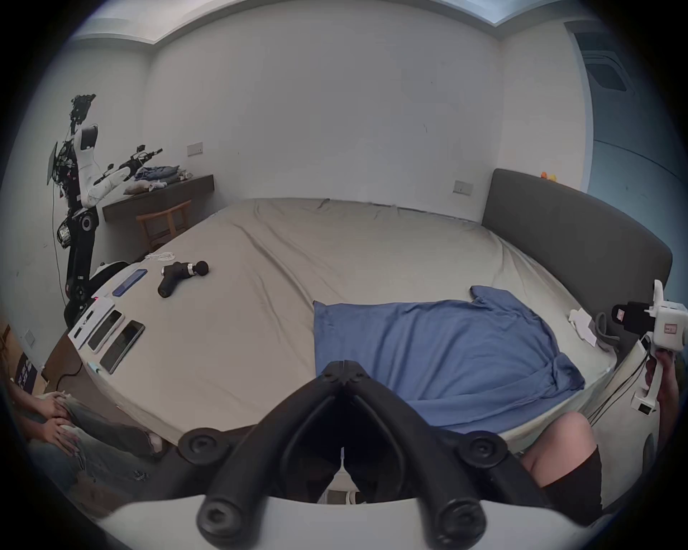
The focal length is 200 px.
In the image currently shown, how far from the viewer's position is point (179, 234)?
4.043 feet

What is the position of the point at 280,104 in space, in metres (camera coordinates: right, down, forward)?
(-0.443, -1.202, 1.046)

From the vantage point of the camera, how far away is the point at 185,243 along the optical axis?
2.379 feet

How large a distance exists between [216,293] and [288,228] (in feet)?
1.66

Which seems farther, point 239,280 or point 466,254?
point 466,254

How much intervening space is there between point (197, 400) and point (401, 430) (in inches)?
14.03

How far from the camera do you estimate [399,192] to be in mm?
1394

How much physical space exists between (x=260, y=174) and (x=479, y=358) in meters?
1.64

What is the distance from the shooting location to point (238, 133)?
1.14 metres

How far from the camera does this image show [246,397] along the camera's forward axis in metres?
0.27

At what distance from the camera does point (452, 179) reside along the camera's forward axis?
1309mm

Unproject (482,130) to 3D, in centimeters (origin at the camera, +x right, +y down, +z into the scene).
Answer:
(106.6, -112.5, 106.2)

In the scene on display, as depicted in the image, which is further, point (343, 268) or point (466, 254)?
point (466, 254)

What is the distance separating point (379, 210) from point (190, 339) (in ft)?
4.10

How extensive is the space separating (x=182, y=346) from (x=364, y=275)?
1.662 feet

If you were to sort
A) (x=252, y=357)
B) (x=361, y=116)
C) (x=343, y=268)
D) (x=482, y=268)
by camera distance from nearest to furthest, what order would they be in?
(x=252, y=357), (x=343, y=268), (x=482, y=268), (x=361, y=116)

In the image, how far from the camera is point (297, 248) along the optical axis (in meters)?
0.72

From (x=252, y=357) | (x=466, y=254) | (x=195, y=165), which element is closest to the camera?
(x=252, y=357)

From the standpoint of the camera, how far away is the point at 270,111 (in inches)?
42.20

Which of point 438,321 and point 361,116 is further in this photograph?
point 361,116

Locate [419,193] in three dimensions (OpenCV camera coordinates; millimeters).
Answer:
(567, -622, 1388)

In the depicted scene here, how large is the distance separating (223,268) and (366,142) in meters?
1.22

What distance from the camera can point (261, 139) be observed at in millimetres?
1186
